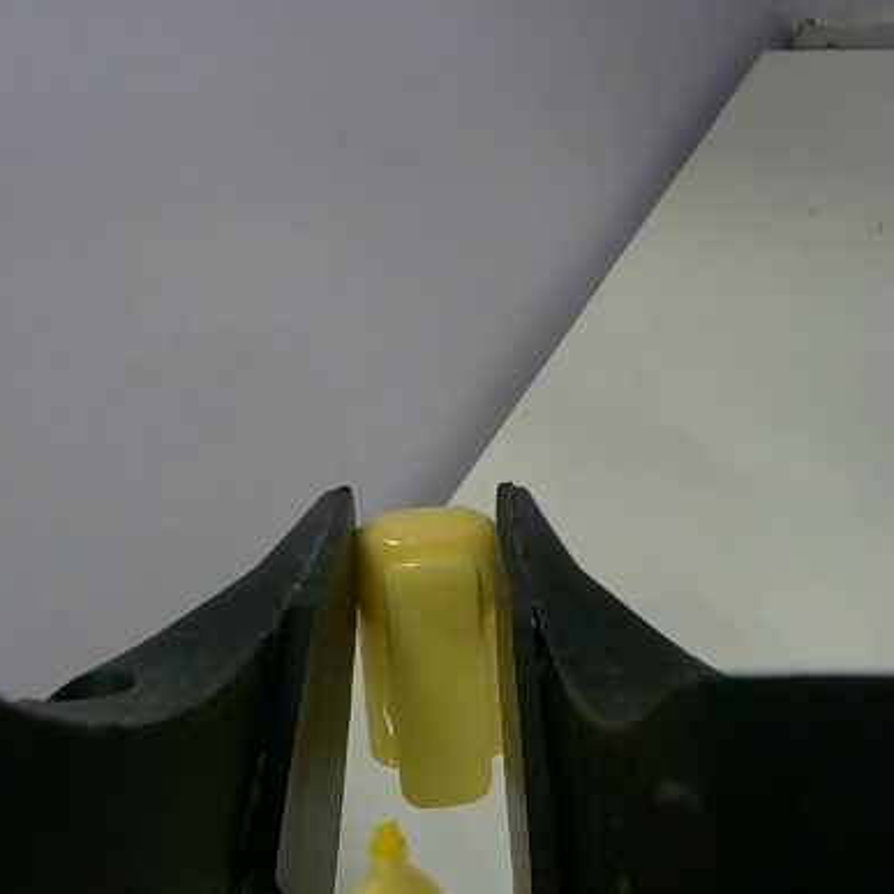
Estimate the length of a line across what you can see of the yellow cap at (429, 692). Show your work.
Real size ≈ 4.7 cm
Endpoints: (425, 509), (433, 807)
Apparent size = √((433 − 425)² + (807 − 509)²) = 298 px
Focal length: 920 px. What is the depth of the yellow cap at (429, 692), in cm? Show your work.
Distance = focal length × real size ÷ apparent size = 920 × 4.7 ÷ 298 = 14.5 cm
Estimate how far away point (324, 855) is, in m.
0.10
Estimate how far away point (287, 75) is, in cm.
53.7
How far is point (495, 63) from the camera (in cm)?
60.2
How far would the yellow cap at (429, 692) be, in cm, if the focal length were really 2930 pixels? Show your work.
Distance = focal length × real size ÷ apparent size = 2930 × 4.7 ÷ 298 = 46.2 cm
